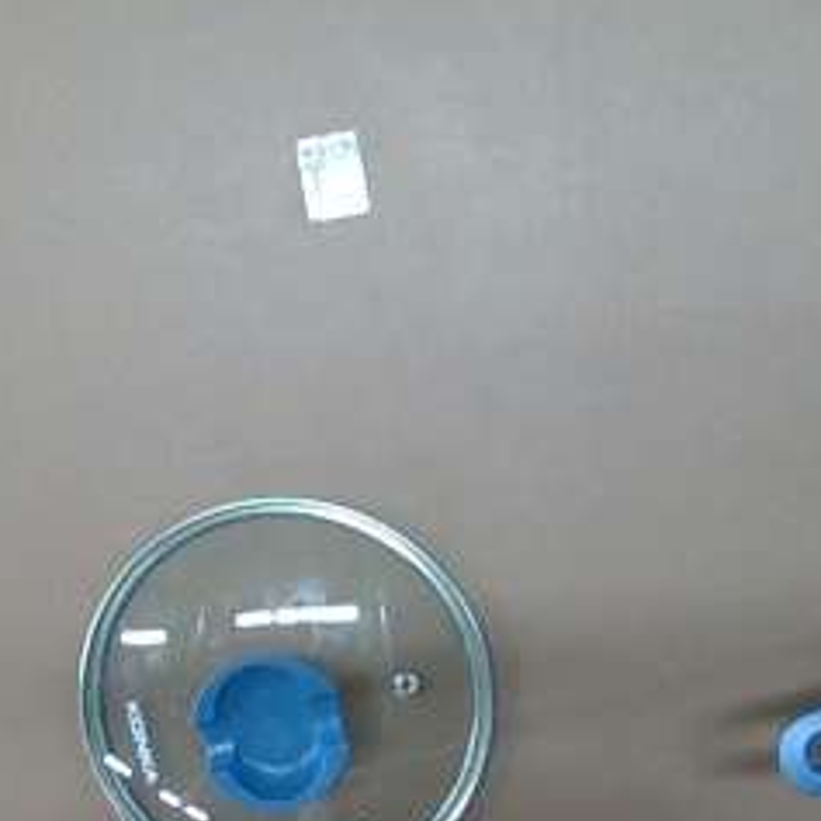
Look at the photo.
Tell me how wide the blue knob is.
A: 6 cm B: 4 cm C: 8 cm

A

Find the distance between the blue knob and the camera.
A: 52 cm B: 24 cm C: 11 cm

A

